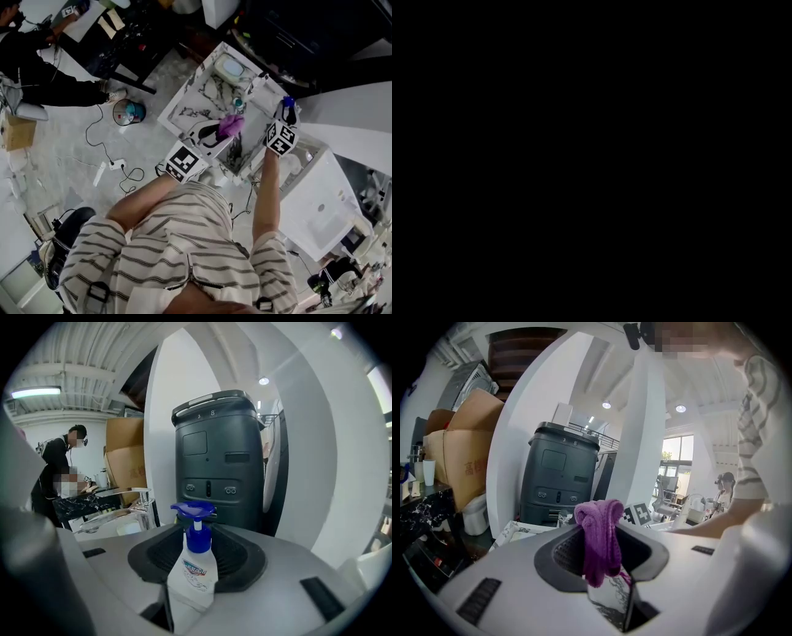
Question: Are the camera and the purple cloth at (598, 536) separated by more than 4cm?
A: Yes
B: No
Answer: A

Question: Are the camera and the point at (588, 392) separated by more than 900cm?
A: No
B: Yes
Answer: A

Question: Are the camera and the point at (607, 469) separated by more than 230cm?
A: No
B: Yes
Answer: A

Question: Are the camera and the point at (591, 495) separated by more than 200cm?
A: No
B: Yes
Answer: A

Question: Are the camera and the point at (670, 439) separated by more than 300cm?
A: No
B: Yes
Answer: B

Question: Are the camera and the point at (616, 548) separated by more than 21cm?
A: No
B: Yes
Answer: A

Question: How far back from the lens is the point at (673, 477)?
A: 226cm
B: 371cm
Answer: A

